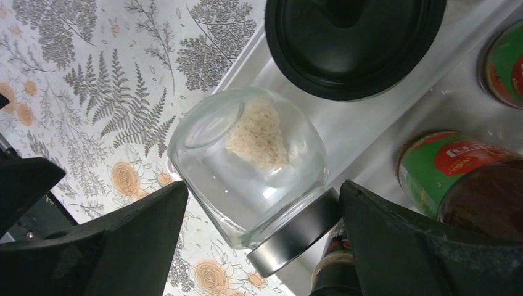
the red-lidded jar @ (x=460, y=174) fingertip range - 9.6 centimetres
